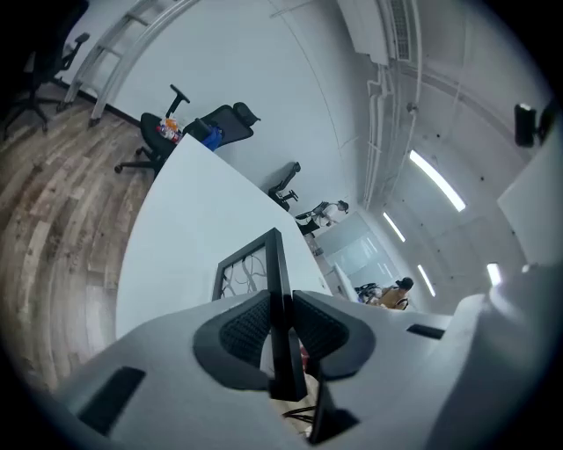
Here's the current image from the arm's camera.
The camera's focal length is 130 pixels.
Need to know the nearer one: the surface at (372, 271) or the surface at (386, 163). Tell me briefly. The surface at (386, 163), by the look of it.
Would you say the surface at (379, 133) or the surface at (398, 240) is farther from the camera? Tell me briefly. The surface at (398, 240) lies farther out.
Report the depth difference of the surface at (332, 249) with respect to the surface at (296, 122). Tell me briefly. Around 3.63 m, I think.
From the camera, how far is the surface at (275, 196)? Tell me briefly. The camera is 2.54 m from the surface at (275, 196).
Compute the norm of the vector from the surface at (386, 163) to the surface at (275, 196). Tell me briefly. Roughly 3.40 m in a straight line.
